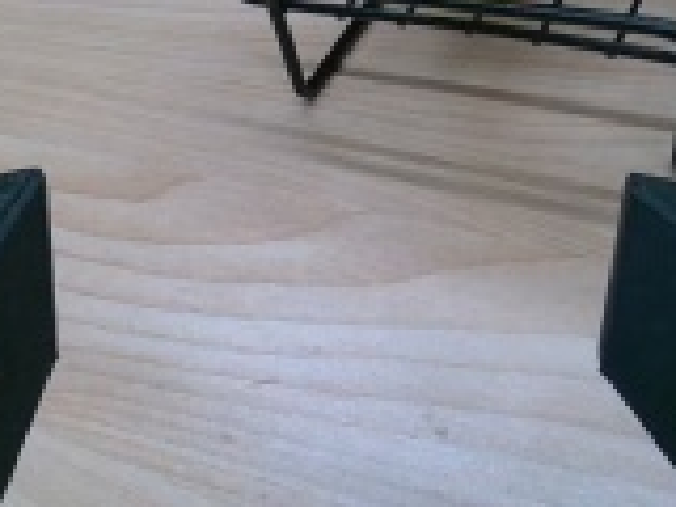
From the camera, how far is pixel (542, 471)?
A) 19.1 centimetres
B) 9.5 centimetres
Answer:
A
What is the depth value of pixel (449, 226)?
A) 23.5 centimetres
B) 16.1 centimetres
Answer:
A
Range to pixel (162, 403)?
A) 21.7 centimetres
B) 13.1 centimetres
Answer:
A
